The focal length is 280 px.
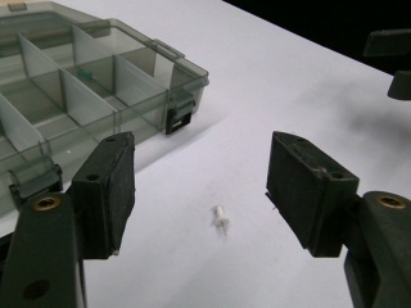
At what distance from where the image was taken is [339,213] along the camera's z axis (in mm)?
76

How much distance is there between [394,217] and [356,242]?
1.1 centimetres

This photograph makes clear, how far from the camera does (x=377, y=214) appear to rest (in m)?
0.067

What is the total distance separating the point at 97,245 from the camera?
0.074 m

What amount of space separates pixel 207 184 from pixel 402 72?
7.07 inches

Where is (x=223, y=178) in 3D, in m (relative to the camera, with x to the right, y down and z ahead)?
(0.014, 0.019, 0.213)

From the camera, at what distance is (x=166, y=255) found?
6.24 inches

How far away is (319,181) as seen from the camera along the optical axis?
7.6cm

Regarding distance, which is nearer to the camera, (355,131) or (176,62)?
(176,62)

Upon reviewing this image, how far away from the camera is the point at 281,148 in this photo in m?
0.095

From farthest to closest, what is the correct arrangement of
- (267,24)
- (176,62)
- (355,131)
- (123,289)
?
1. (267,24)
2. (355,131)
3. (176,62)
4. (123,289)

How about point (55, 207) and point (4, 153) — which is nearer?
point (55, 207)

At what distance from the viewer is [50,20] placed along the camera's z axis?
12.60 inches

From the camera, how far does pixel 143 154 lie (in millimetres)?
210

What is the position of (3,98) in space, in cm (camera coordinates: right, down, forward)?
(-11.9, -3.3, 15.4)

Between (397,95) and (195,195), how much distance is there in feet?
0.619

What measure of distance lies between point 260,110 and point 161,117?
0.122 meters

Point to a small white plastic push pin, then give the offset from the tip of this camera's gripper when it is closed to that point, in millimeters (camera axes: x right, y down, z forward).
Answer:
(221, 219), offset (9, 40, 69)
